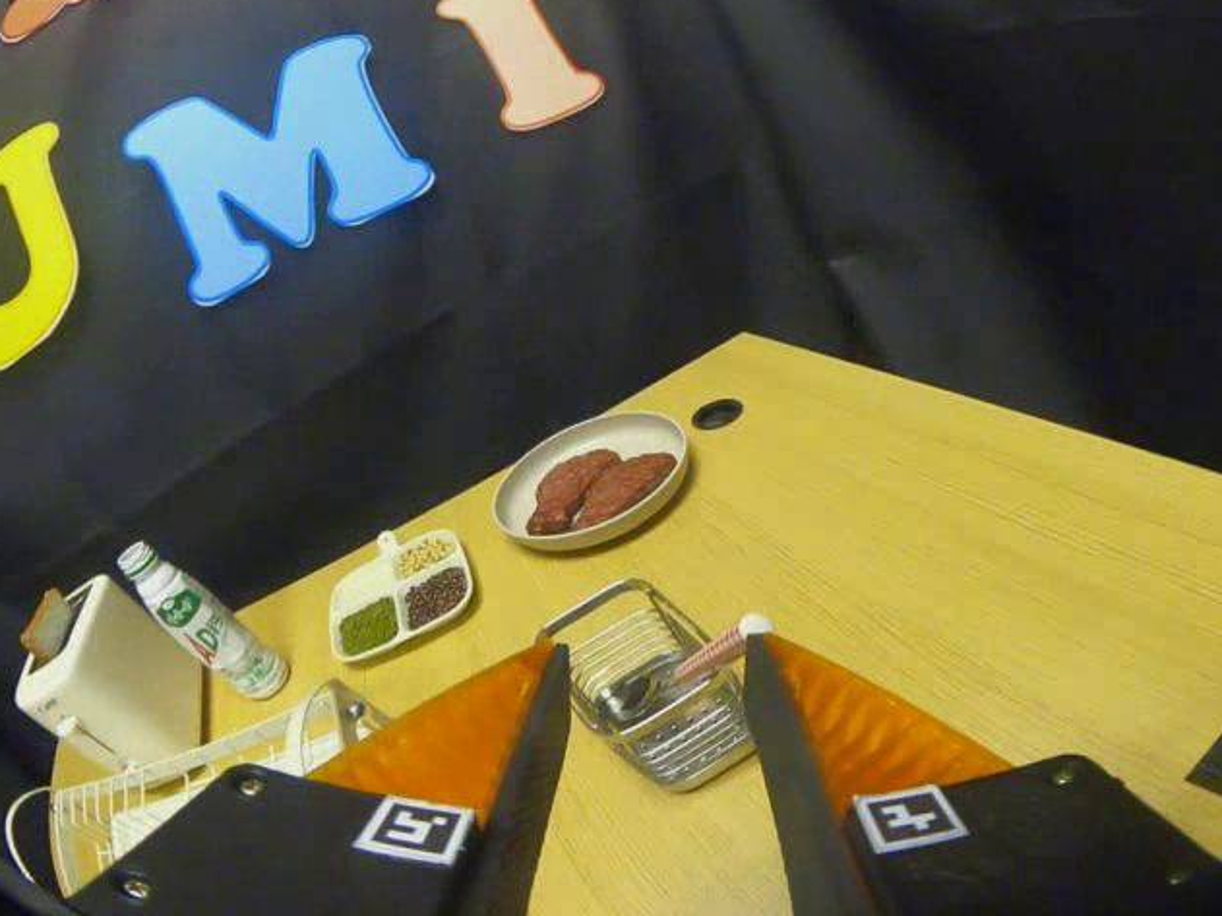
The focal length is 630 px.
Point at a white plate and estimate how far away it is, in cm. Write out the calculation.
Location: (634, 434)
Edge pixels: (496, 518), (687, 447)
Size in pixels = √((687 − 496)² + (518 − 447)²) = 204 px
Physical size ≈ 19.5 cm
Distance = focal length × physical size ÷ size in pixels = 630 × 19.5 ÷ 204 = 60.2 cm
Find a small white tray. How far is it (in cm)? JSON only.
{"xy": [368, 583], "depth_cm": 55.6}
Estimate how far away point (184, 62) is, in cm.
53.8
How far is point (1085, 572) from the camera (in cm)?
29.5
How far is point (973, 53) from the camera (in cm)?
59.5
